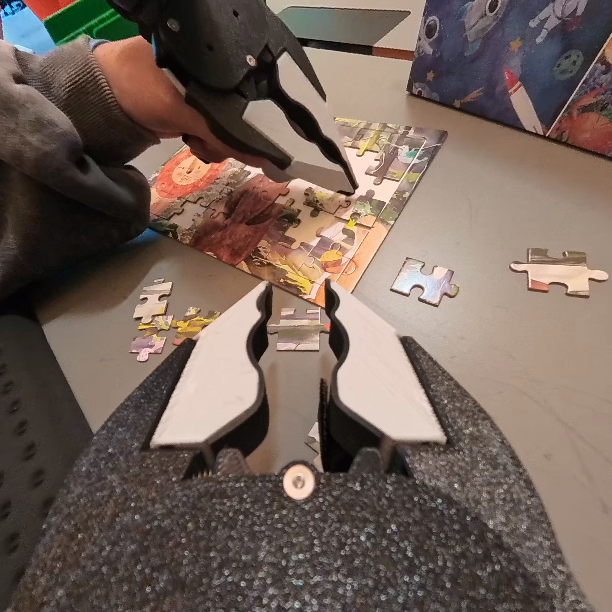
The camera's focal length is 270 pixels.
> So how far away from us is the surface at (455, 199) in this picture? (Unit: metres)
0.224 m.
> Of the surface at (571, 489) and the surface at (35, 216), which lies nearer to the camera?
The surface at (571, 489).
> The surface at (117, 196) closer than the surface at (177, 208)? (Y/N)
Y.
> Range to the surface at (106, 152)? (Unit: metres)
0.227 m.
